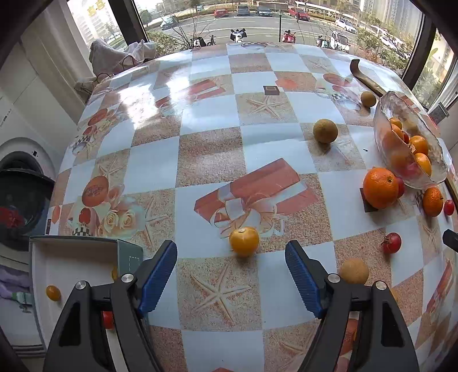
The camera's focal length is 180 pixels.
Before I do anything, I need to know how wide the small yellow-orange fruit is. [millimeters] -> 21
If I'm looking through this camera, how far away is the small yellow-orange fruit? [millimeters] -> 117
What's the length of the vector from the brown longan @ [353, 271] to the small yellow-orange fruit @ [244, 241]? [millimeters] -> 87
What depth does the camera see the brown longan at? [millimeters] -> 98
